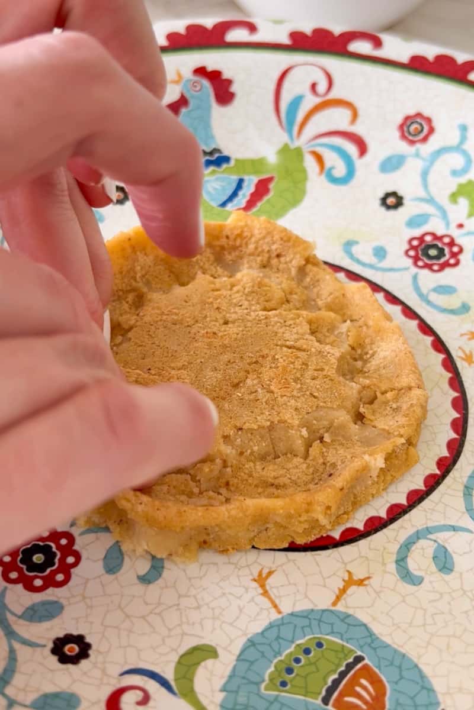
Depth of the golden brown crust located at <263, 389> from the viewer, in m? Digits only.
0.315
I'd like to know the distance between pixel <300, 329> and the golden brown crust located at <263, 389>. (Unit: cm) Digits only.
2.3
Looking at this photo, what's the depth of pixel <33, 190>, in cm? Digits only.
28.3
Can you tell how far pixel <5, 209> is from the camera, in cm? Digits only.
28.6
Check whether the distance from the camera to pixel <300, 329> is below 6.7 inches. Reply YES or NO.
NO
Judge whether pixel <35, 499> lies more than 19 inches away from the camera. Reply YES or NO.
NO
